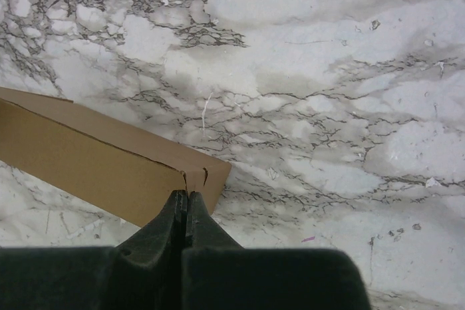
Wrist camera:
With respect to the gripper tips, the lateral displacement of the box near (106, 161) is 5.5 cm to the left.
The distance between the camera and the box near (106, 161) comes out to 18.7 cm.
